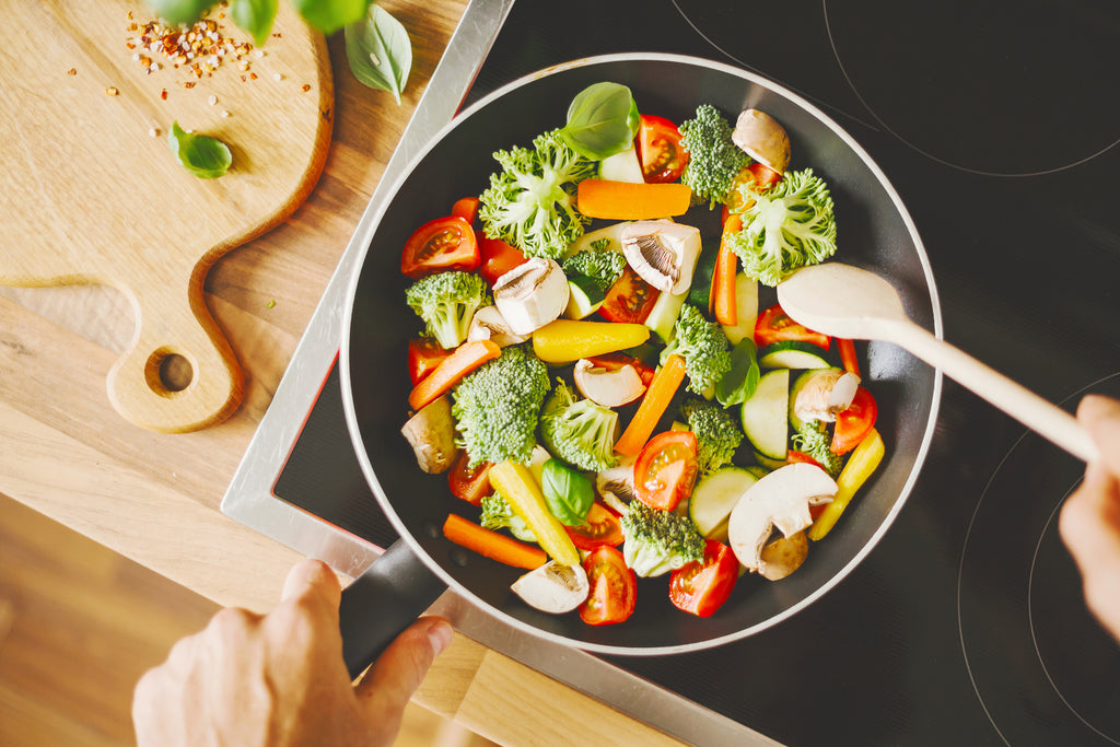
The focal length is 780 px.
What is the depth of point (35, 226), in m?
0.361
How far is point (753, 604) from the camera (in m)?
0.355
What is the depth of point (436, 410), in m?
0.351
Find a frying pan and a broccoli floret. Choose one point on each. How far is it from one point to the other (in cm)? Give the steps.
Frying pan: pixel (398, 323), depth ≈ 35.6 cm
Broccoli floret: pixel (537, 197), depth ≈ 34.3 cm
Offset in the image plane ≈ 8.4 cm
Depth offset = 35.6 − 34.3 = 1.3 cm
Straight-line distance = √(offset in the image plane² + depth offset²) = √(8.4² + 1.3²) = 8.5 cm
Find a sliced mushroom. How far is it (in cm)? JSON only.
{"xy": [777, 510], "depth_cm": 34.4}
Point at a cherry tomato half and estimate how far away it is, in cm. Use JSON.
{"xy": [608, 588], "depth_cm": 34.8}
